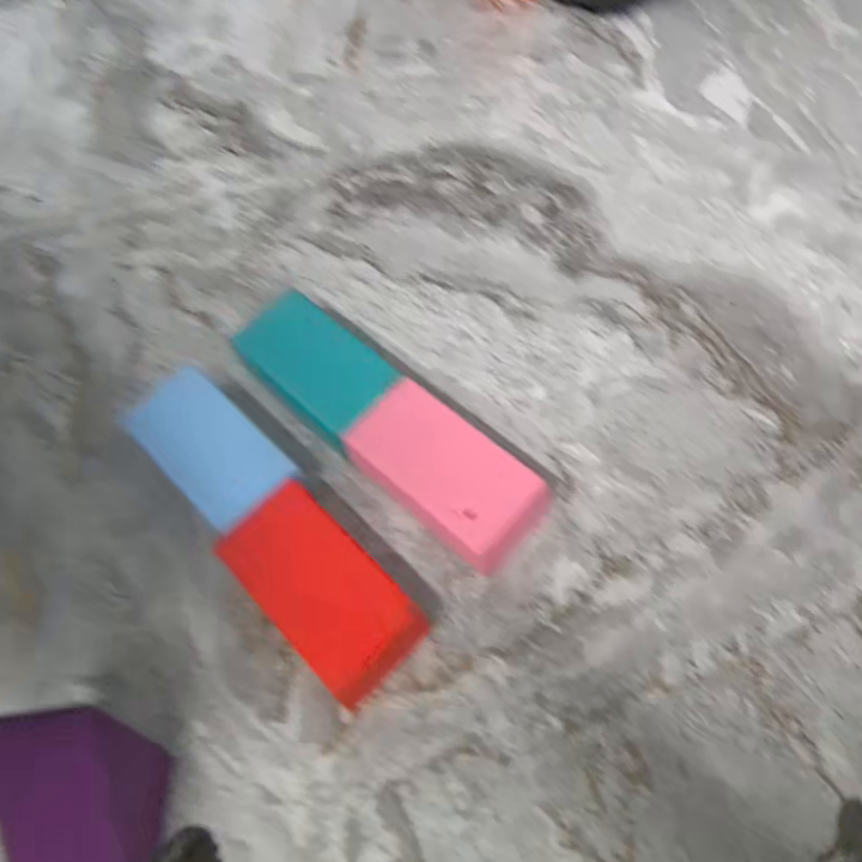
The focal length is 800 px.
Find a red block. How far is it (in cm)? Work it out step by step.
Location: (351, 621)
Opposite edges: (252, 512), (391, 668)
Span in the image = √((391 - 252)² + (668 - 512)²) = 209 px
Actual span ≈ 6.1 cm
Distance from the camera = focal length × actual span / span in the image = 800 × 6.1 / 209 = 23.3 cm
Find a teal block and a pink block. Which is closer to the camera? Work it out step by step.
Teal block: pixel (303, 352), depth ≈ 26.7 cm
Pink block: pixel (471, 492), depth ≈ 23.2 cm
Compare the depths: 23.2 < 26.7
Closer to the camera: pink block
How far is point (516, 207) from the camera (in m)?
0.321
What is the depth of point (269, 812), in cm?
20.2
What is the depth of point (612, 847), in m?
0.192
